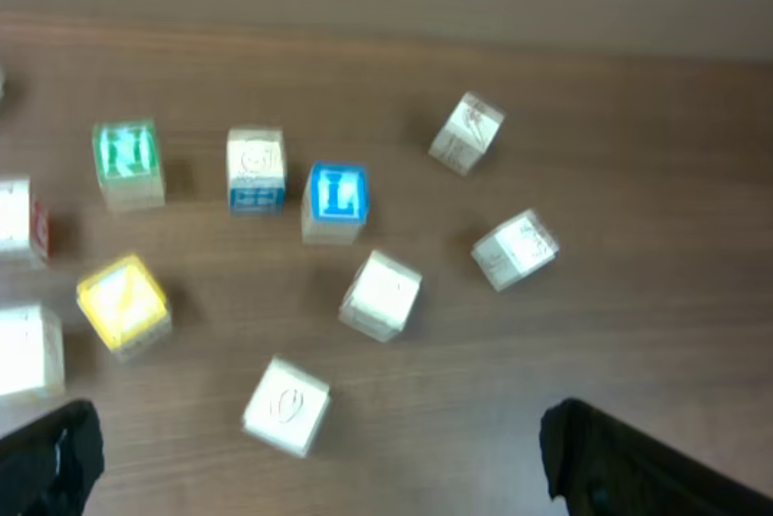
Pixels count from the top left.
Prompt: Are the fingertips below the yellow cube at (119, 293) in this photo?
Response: Yes.

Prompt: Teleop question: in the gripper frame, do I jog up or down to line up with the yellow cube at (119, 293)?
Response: Move the gripper down.

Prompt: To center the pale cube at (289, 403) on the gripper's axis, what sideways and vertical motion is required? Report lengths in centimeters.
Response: It's 1.7 cm to the left and 7.9 cm down in the gripper's frame.

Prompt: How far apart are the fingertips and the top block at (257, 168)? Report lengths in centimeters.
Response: I estimate 18.1 cm.

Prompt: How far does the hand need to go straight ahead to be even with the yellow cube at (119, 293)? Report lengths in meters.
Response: 0.111 m from the fingertips.

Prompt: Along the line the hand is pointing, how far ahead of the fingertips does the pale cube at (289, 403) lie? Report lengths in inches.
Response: About 3.5 in along the axis.

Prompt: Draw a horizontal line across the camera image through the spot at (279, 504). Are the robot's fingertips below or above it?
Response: In the camera image, the robot's fingertips are above the spot at (279, 504).

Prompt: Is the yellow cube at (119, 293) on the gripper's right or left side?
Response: Easy: left.

